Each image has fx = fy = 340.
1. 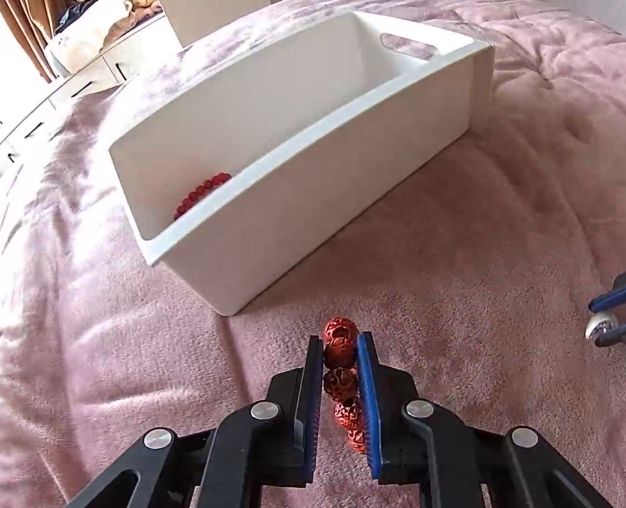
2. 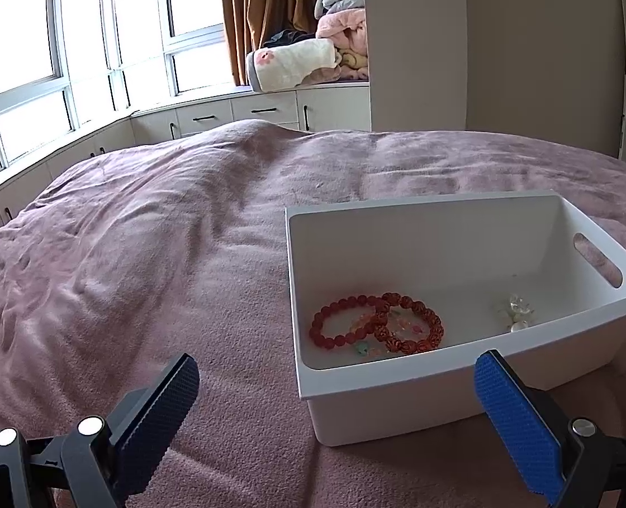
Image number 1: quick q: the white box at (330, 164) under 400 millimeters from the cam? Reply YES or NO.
YES
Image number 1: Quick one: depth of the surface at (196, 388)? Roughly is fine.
Somewhere near 219 millimeters.
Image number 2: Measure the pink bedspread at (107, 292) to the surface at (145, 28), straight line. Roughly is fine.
Somewhere around 2709 millimeters.
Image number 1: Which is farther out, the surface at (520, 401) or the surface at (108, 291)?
The surface at (108, 291).
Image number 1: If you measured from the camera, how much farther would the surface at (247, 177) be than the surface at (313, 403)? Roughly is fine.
by 99 millimeters
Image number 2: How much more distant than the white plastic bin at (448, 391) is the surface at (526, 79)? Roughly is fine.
Something like 912 millimeters.
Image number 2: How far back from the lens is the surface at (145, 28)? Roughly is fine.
About 2028 millimeters.
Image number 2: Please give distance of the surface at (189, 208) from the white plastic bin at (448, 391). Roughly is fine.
About 417 millimeters, straight-line.
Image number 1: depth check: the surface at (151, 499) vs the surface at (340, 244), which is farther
The surface at (340, 244), it's more distant.
